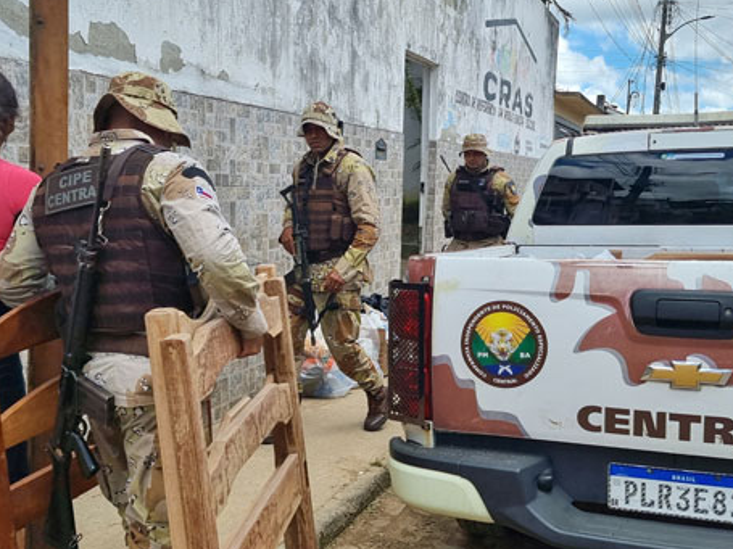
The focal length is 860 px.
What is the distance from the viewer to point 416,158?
14628mm

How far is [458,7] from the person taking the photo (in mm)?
10976

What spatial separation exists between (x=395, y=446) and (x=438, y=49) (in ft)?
26.6

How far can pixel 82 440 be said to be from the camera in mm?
2360

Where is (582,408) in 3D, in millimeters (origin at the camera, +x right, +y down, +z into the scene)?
(670, 416, 2652)

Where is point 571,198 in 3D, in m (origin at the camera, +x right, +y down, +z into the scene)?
(1.04, -0.38, 4.40)

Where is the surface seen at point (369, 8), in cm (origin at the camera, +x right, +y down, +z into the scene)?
(3, -246, 807)

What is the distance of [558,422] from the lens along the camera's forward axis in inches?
106

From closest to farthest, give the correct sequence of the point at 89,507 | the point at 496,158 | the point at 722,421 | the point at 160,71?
the point at 722,421
the point at 89,507
the point at 160,71
the point at 496,158

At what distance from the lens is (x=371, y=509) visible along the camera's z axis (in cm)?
427

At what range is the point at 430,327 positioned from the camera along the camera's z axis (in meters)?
2.83

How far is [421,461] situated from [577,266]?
830mm

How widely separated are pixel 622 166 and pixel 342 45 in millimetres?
3776

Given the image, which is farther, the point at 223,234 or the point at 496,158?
the point at 496,158

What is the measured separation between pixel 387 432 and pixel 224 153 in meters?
2.04

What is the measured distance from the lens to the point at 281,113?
6.24m

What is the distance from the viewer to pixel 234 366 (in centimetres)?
562

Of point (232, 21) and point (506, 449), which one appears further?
point (232, 21)

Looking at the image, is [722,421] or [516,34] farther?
[516,34]

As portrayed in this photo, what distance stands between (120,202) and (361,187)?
2.87 meters

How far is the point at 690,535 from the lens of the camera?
8.37 ft

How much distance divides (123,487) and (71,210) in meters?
0.82

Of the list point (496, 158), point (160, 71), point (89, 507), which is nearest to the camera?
point (89, 507)
